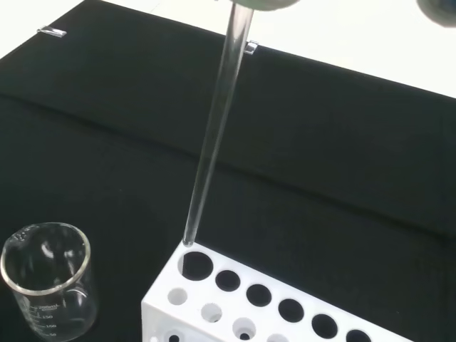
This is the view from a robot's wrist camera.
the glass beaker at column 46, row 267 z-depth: 384 mm
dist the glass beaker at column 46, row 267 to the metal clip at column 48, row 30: 531 mm
